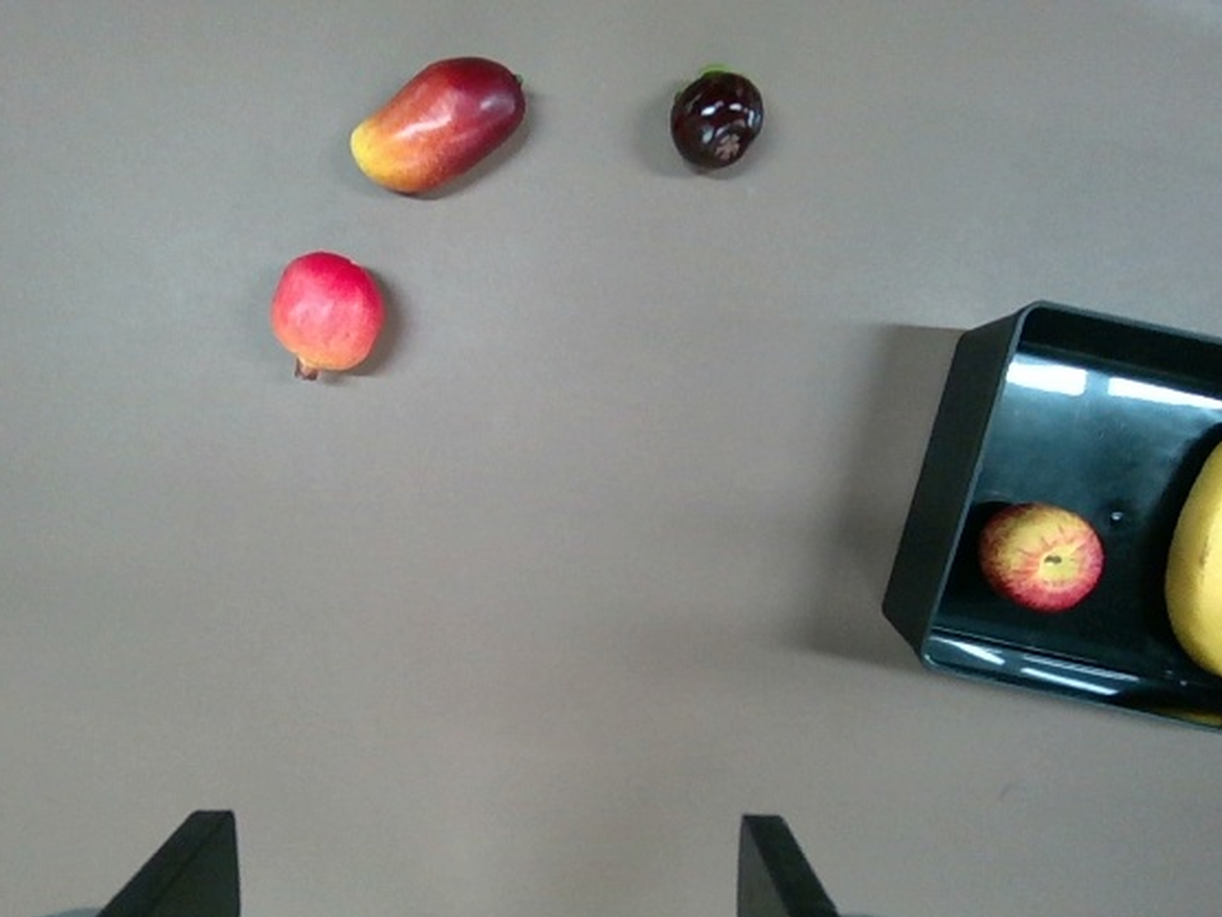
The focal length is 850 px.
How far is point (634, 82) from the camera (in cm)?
59.7
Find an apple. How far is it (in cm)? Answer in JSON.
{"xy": [1040, 550], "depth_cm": 57.6}
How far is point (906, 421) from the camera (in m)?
0.631
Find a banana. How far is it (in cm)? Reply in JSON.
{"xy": [1201, 577], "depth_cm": 58.4}
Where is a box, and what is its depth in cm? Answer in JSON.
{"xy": [1073, 407], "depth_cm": 62.3}
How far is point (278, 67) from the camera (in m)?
0.607
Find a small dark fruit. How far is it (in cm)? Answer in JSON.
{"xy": [717, 115], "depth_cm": 55.2}
